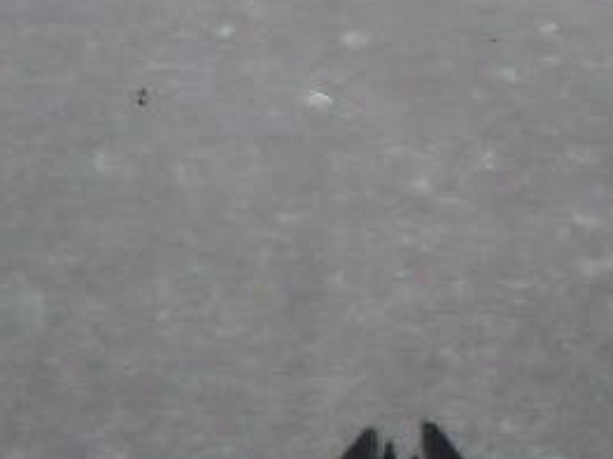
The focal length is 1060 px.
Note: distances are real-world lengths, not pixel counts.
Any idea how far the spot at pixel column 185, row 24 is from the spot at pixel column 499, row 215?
8.5 in
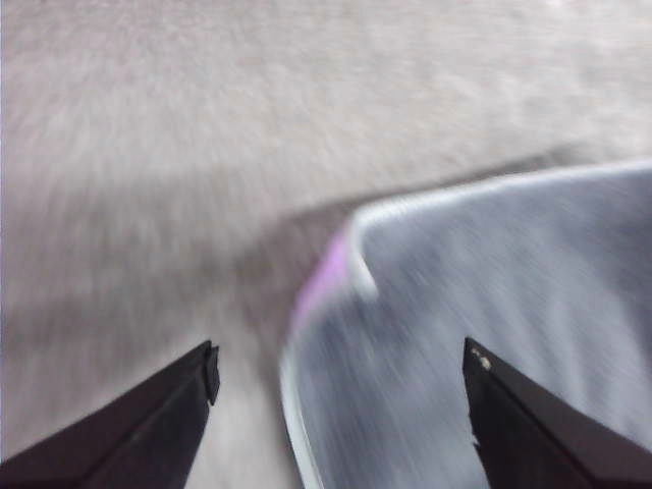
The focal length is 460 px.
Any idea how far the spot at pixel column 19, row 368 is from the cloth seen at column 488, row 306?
6.8 in
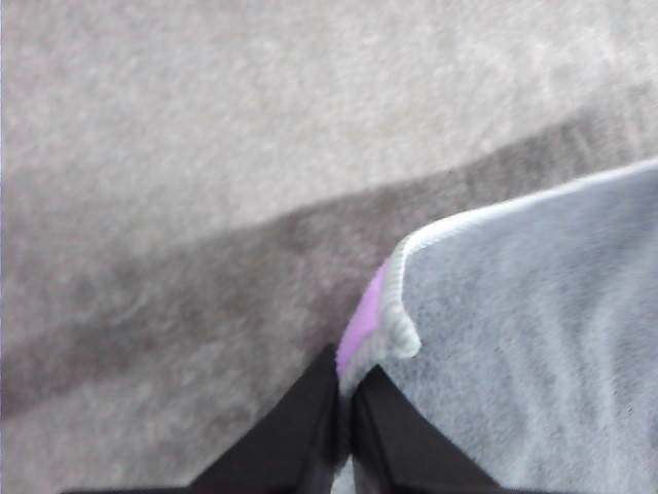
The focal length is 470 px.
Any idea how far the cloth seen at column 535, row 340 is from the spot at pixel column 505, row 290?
1.0 in
